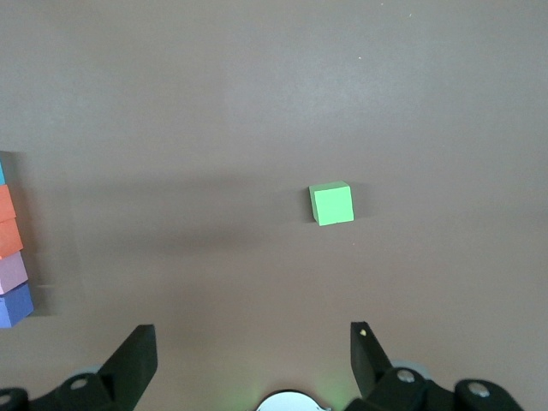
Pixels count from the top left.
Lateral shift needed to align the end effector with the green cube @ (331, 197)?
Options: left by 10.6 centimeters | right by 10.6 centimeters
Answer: right by 10.6 centimeters
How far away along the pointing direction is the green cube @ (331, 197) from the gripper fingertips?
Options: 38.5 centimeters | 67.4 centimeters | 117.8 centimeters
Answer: 38.5 centimeters
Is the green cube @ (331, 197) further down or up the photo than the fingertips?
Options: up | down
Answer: up
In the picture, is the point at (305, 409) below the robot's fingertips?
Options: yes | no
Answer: yes
